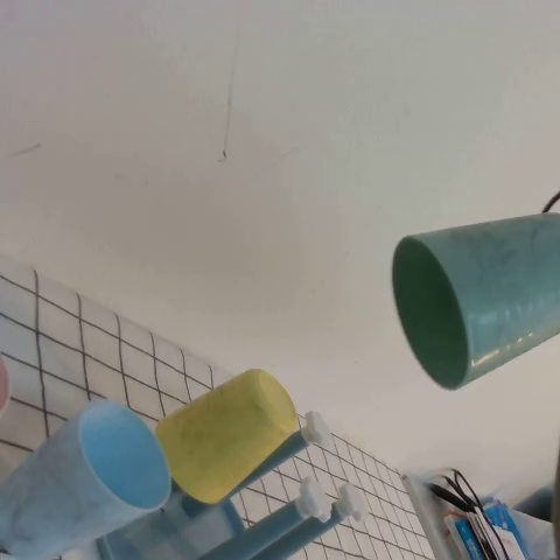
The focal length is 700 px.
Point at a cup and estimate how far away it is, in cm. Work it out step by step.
Pixel: (102, 495)
Edge pixels: (50, 437), (99, 535)
Span in pixels = sqrt((99 - 50)^2 + (535 - 437)^2) = 110 px
Real span ≈ 6.4 cm
Depth = focal length * real span / span in pixels = 700 * 6.4 / 110 = 40.7 cm
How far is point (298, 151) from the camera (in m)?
0.637
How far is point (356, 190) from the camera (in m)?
0.687
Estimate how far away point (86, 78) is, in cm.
53.8
